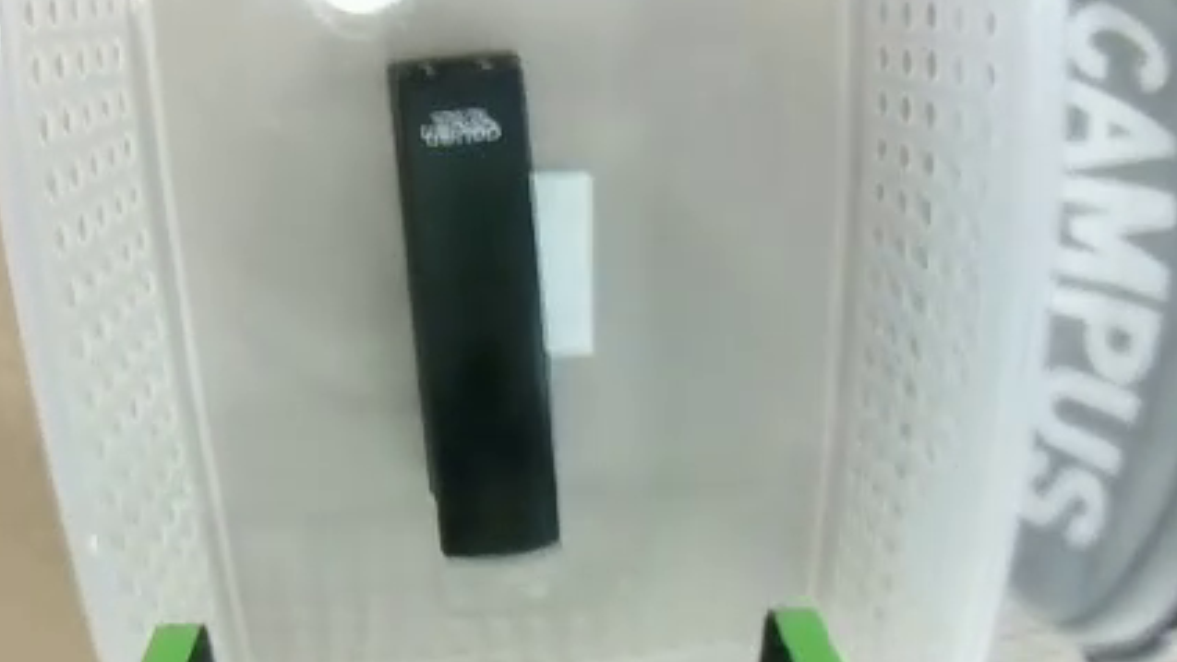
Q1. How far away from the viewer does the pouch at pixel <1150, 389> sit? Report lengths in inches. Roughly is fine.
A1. Around 9 in

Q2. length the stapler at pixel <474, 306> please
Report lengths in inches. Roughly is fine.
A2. Around 4 in

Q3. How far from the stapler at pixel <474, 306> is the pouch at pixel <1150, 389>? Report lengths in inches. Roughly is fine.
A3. Around 7 in

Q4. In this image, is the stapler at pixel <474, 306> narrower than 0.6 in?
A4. No

